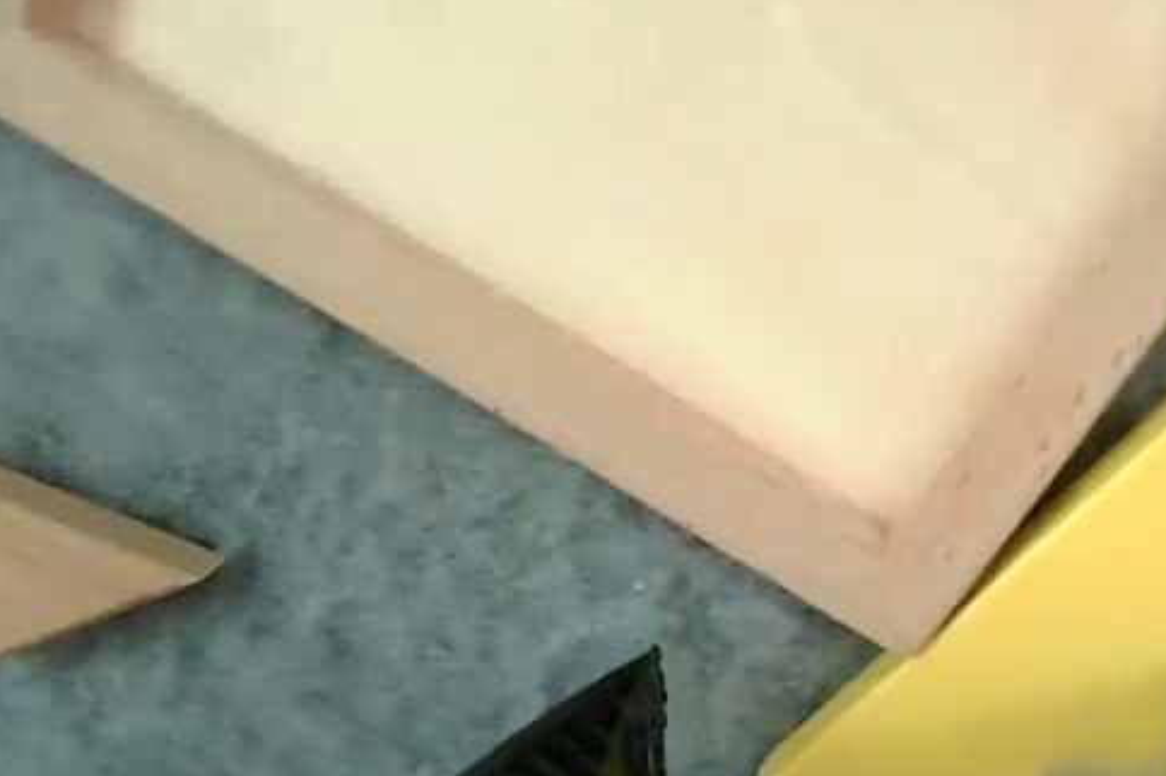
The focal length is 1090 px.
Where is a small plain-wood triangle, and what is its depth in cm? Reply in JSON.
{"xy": [46, 562], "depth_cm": 13.3}
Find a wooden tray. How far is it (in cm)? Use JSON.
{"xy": [808, 237], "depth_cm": 11.1}
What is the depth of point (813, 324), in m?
0.11
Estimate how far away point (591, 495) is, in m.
0.13
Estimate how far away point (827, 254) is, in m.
0.11
